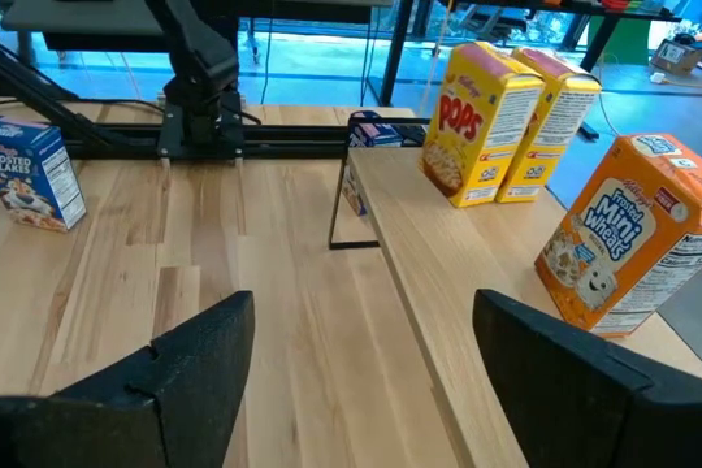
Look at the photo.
To place the orange box at pixel x=649, y=225 at the yellow box at pixel x=493, y=86, the robot would have to move it horizontally to the left in the image.
In this picture, the orange box at pixel x=649, y=225 is positioned, with respect to the blue box at pixel x=18, y=147, to the right.
the orange box at pixel x=649, y=225 is the destination; in depth from the camera, the blue box at pixel x=18, y=147 goes closer
The answer for where the orange box at pixel x=649, y=225 is vertically in the image relative to the blue box at pixel x=18, y=147 is down.
Looking at the image, the orange box at pixel x=649, y=225 is positioned relative to the yellow box at pixel x=493, y=86 in this vertical direction: down.
